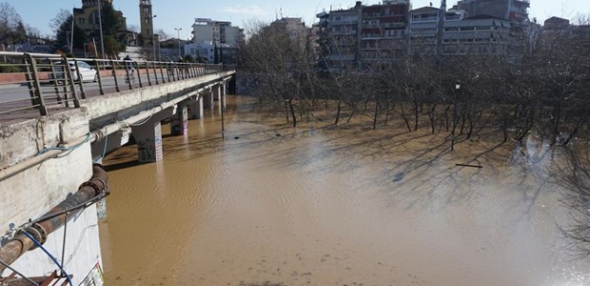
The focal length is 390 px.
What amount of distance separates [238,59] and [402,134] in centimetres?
5361

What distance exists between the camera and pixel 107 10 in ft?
192

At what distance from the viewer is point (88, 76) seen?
19.4m

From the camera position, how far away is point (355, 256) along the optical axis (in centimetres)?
978

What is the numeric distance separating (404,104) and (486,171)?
67.4 ft

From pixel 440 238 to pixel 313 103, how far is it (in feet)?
99.6

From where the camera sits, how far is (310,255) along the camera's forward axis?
32.2 ft

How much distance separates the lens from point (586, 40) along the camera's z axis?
26438 millimetres

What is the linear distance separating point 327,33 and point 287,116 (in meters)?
37.8

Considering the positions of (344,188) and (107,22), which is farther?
(107,22)

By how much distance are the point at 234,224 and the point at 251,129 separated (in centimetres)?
1754

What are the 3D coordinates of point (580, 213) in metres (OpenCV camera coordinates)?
(9.33, 2.28, 12.61)

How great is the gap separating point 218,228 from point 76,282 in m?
5.20

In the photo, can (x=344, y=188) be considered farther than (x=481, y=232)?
Yes

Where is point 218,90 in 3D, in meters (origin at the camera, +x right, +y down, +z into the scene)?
(-8.56, -5.90, 43.19)

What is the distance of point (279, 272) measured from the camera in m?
9.04

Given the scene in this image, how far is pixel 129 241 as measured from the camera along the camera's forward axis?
10.4 meters

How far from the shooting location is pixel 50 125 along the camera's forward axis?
19.5ft

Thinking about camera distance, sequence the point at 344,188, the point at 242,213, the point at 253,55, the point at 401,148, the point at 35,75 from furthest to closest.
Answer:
the point at 253,55 > the point at 401,148 > the point at 344,188 > the point at 242,213 > the point at 35,75

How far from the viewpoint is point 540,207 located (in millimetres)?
13391

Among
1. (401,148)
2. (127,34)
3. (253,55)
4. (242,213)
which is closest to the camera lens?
(242,213)

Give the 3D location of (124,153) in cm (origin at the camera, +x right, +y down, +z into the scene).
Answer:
(-896, 52, 2027)

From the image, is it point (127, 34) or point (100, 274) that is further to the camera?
point (127, 34)
